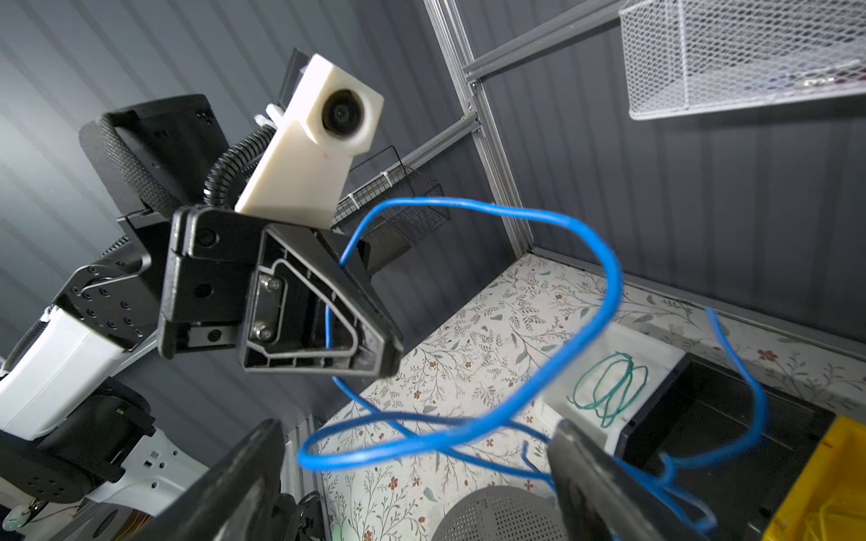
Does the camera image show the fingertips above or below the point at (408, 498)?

In the camera image, the fingertips are above the point at (408, 498).

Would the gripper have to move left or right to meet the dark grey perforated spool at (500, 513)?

The dark grey perforated spool at (500, 513)? right.

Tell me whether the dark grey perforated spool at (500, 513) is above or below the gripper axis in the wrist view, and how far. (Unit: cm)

Nudge it 33.2 centimetres down.

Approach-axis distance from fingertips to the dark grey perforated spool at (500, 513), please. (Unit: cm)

It's 13.8 centimetres.

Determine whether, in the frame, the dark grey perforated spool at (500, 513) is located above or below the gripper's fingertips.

The dark grey perforated spool at (500, 513) appears below the gripper's fingertips in the frame.

